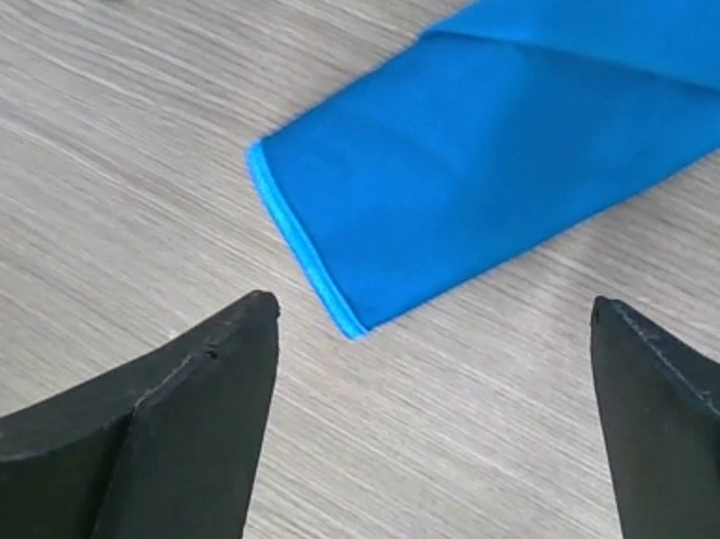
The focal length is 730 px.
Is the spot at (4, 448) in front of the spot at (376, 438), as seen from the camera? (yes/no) Yes
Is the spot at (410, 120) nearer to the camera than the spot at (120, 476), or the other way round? The spot at (120, 476) sits closer.
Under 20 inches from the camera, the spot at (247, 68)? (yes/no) Yes
